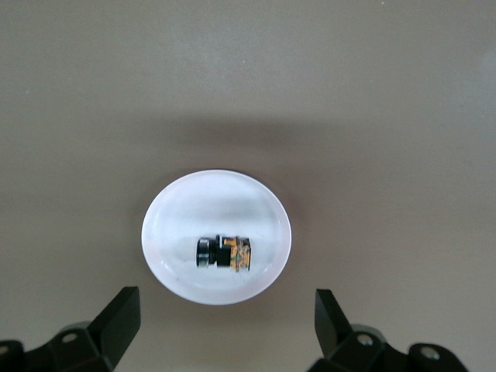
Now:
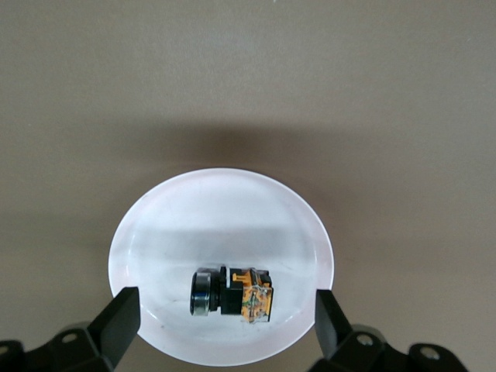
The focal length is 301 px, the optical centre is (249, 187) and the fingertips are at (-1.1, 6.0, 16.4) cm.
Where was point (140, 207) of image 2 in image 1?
[161, 197]
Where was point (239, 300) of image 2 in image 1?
[228, 256]
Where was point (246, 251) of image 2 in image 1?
[233, 224]
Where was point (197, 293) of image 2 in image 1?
[200, 253]
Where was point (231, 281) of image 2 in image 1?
[222, 244]
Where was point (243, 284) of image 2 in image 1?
[231, 245]
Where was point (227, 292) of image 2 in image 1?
[220, 251]
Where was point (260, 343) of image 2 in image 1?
[244, 287]
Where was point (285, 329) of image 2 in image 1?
[261, 277]
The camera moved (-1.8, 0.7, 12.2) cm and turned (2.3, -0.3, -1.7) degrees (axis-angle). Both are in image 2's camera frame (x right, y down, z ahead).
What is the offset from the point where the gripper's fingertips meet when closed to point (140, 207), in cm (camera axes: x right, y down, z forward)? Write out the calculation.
Same point in image 1: (161, 197)
Lens distortion: small
Without the rotation = (161, 197) rotated by (-2.3, 0.3, 1.7) degrees = (162, 206)
Parallax in x = 162 − 140 = 22 px
Pixels from centre = 162 − 249 = -87 px
Depth = (focal length × move right − pixels from centre × move ahead) ÷ parallax = (301 × (-1.8) − (-87) × 12.2) ÷ 22 = (-541.8 − (-1061.4)) ÷ 22 = 519.6 ÷ 22 = 23.6 cm
Right of the camera = (x − centre x) × depth ÷ focal length = (140 − 249) × 23.6 ÷ 301 = -8.5 cm
Down from the camera = (y − centre y) × depth ÷ focal length = (207 − 187) × 23.6 ÷ 301 = 1.6 cm
From the fingertips = (right, down, depth) − fingertips = (-8.5, 1.6, 23.6) − (-1.1, 6.0, 16.4) = (-7.4, -4.4, 7.2) cm
If I closed now, would that point be between the fingertips? no
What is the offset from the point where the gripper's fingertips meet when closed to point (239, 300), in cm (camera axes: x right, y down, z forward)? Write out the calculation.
Same point in image 1: (228, 256)
Lens distortion: small
Without the rotation = (228, 256) rotated by (-2.3, 0.3, 1.7) degrees = (227, 268)
Parallax in y = 268 − 300 = -32 px
Pixels from centre = 268 − 187 = 81 px
Depth = (focal length × move down − pixels from centre × move ahead) ÷ parallax = (301 × 0.7 − 81 × 12.2) ÷ (-32) = (210.7 − 988.2) ÷ (-32) = -777.5 ÷ (-32) = 24.3 cm
Right of the camera = (x − centre x) × depth ÷ focal length = (239 − 249) × 24.3 ÷ 301 = -0.8 cm
Down from the camera = (y − centre y) × depth ÷ focal length = (300 − 187) × 24.3 ÷ 301 = 9.1 cm
From the fingertips = (right, down, depth) − fingertips = (-0.8, 9.1, 24.3) − (-1.1, 6.0, 16.4) = (0.3, 3.1, 7.9) cm
If I closed now, would that point be between the fingertips? no
